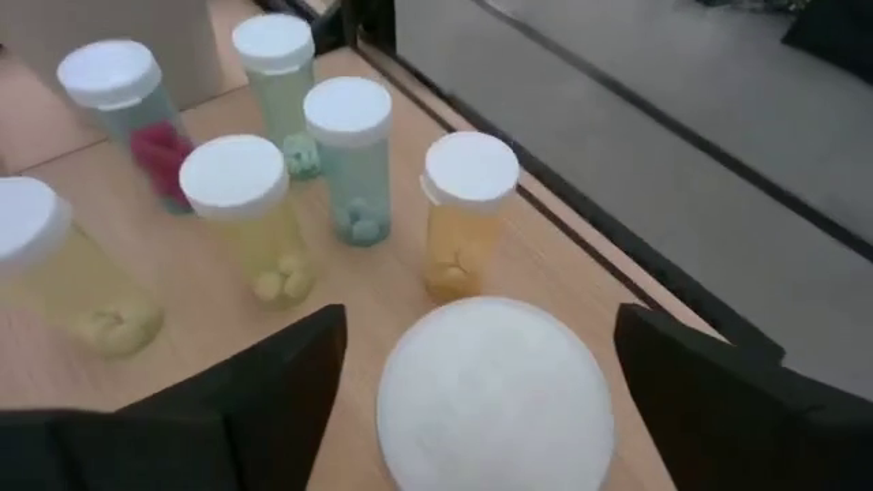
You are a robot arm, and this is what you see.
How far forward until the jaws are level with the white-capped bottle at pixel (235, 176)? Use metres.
0.020 m

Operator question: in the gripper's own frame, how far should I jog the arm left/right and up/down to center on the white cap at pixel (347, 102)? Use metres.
Left: 0.040 m, up: 0.049 m

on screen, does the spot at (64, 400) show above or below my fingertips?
Below

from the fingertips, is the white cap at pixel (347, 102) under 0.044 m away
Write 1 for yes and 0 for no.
0

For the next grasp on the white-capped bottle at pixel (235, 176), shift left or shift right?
Left

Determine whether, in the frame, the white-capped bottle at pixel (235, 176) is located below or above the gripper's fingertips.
Above

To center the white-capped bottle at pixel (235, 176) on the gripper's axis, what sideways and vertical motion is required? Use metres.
Left: 0.065 m, up: 0.032 m

